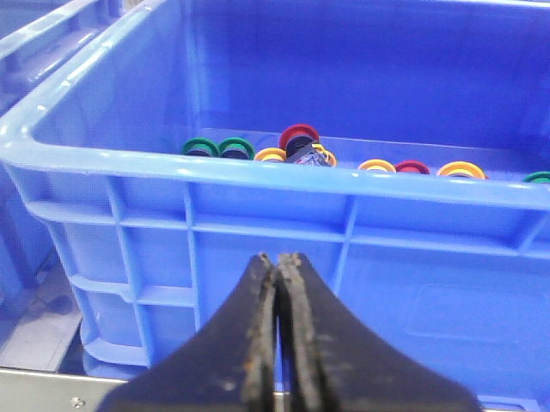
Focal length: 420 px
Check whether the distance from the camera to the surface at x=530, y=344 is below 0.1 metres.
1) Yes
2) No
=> 2) No
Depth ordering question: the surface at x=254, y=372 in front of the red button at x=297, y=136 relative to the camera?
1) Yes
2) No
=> 1) Yes
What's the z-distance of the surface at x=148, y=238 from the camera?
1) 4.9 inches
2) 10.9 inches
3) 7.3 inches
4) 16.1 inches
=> 3) 7.3 inches
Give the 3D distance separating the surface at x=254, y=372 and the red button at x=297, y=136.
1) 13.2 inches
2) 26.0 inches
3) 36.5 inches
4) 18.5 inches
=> 1) 13.2 inches
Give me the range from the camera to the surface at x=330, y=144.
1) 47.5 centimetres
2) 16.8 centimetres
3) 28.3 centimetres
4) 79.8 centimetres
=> 1) 47.5 centimetres
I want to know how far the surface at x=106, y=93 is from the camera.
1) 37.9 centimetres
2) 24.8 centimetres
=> 2) 24.8 centimetres
